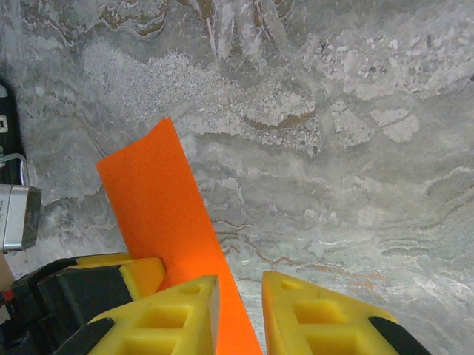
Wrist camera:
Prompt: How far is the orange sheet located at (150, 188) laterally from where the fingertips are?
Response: 6.8 centimetres left, more or less.

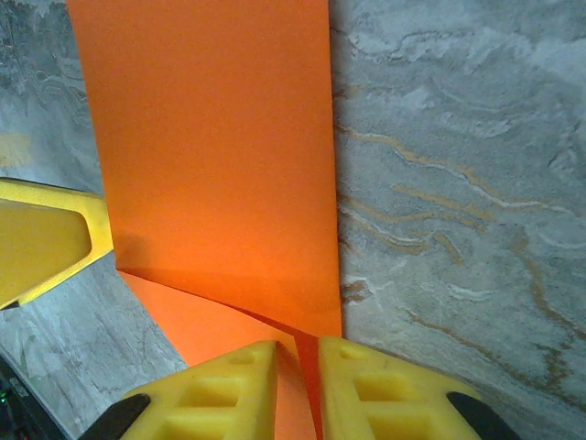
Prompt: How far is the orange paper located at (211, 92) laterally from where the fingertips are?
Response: 2.7 centimetres left, more or less.

